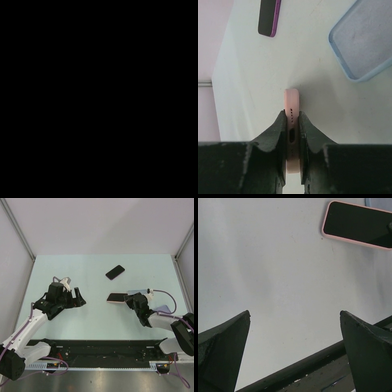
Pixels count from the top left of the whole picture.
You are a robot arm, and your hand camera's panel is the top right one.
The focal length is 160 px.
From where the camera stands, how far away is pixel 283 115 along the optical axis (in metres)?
0.14

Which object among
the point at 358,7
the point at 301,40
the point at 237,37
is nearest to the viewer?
the point at 358,7

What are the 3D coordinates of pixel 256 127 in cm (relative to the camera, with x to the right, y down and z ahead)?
(-9.8, 7.7, 39.7)

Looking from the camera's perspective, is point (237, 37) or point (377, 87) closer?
point (377, 87)

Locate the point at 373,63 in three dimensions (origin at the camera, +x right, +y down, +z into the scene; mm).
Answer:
(78, -34, 157)

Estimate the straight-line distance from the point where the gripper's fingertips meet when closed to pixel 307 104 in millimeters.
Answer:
92

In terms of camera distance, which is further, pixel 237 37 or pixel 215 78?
pixel 215 78

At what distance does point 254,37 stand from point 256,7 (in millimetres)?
66

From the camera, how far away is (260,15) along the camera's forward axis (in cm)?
33.1

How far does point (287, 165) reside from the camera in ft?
0.40

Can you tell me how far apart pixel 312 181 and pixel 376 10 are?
0.16 meters

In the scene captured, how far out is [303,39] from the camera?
23.8 centimetres

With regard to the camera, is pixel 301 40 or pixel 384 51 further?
pixel 301 40

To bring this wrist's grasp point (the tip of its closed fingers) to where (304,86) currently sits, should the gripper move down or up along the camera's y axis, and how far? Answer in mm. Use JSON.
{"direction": "up", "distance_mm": 35}

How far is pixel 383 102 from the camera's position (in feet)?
0.50

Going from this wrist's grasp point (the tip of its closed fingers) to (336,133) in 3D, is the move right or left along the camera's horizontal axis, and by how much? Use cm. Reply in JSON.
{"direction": "right", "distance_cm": 5.4}

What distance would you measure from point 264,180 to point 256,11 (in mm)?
387

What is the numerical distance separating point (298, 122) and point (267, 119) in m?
0.23

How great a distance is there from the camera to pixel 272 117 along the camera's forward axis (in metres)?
0.33

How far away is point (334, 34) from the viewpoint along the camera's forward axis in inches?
7.54

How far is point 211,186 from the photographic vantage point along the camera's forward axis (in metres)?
0.03

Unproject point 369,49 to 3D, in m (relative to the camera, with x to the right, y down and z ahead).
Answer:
(0.075, -0.048, 0.159)

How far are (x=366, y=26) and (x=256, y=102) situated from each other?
29.4cm

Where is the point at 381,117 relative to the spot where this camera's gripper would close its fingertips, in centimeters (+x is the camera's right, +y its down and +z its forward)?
(8.6, 0.3, 0.4)

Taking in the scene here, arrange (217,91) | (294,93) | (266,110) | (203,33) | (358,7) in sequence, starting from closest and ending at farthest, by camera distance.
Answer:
(294,93) → (358,7) → (266,110) → (203,33) → (217,91)

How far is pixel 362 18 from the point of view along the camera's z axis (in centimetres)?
16.3
